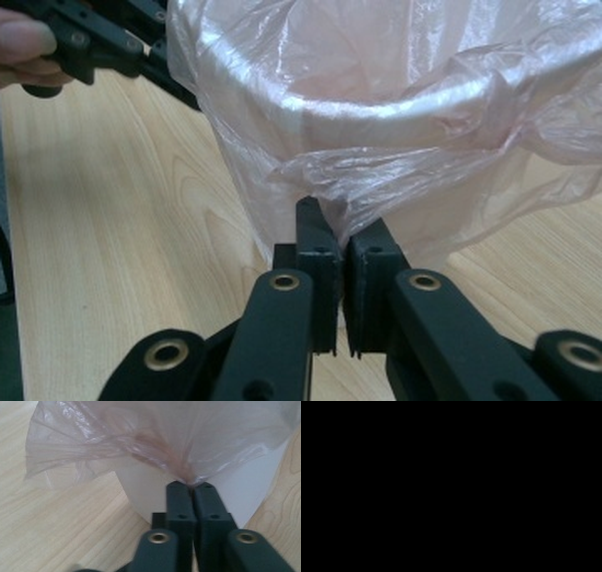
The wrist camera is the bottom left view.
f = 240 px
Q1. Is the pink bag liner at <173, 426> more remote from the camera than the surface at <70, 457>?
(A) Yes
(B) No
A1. (B)

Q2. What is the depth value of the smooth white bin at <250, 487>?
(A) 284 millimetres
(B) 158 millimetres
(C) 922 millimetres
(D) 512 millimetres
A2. (B)

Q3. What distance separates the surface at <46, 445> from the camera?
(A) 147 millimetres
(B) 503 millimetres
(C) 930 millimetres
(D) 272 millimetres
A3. (A)

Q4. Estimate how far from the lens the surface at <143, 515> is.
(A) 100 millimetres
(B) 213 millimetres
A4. (B)

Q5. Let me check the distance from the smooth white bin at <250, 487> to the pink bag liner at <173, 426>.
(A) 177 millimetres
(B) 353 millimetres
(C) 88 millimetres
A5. (C)

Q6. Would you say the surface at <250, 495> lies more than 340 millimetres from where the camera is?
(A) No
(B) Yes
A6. (A)

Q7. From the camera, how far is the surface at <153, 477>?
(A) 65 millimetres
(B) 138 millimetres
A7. (B)

